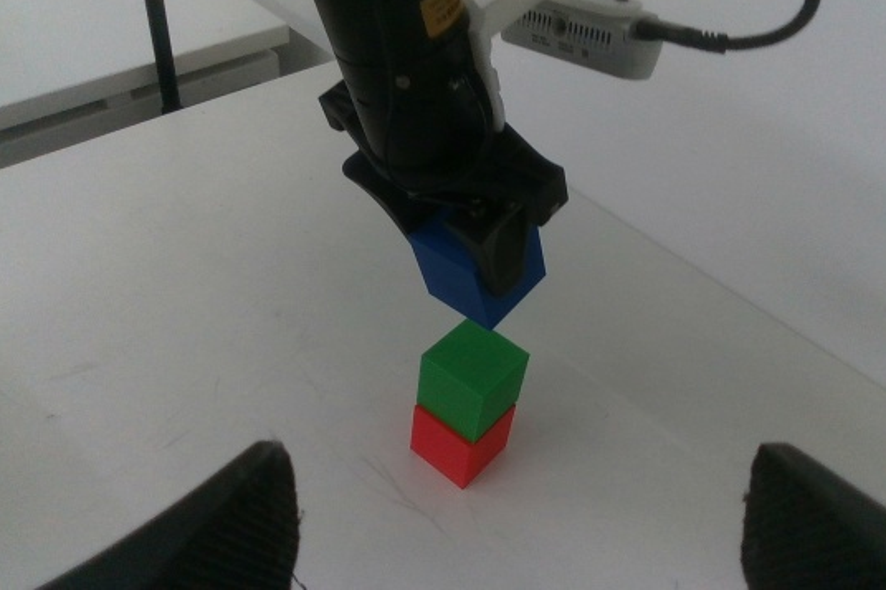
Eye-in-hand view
How far off are the gripper fingertips from the green cube at (473, 366), in cm? -> 35.1
For alignment with the red cube at (458, 456), would you move the gripper left or right? -> left
